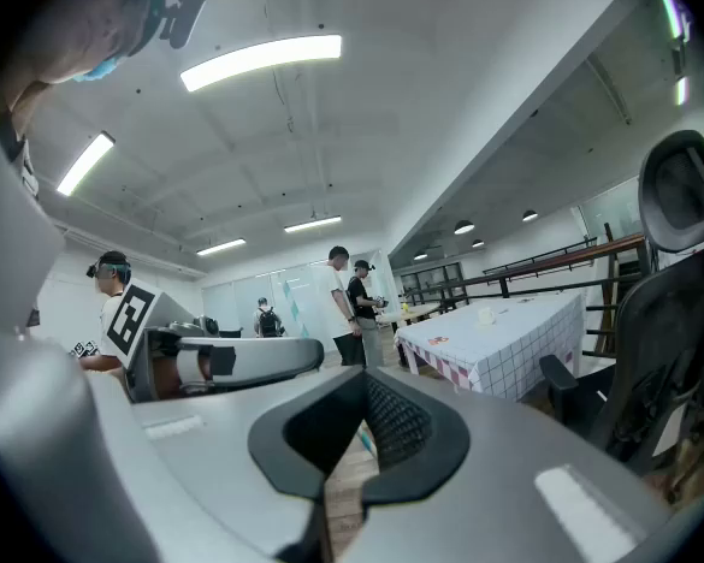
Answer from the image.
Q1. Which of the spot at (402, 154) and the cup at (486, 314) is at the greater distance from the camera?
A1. It's the spot at (402, 154).

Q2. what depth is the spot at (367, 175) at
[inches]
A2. Close to 139.4 in.

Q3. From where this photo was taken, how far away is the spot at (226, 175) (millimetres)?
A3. Maybe 2688 mm.

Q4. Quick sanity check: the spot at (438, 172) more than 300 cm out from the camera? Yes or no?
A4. No

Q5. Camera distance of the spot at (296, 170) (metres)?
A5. I'd estimate 3.079 m.

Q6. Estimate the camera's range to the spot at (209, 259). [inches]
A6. It's 179.6 in away.

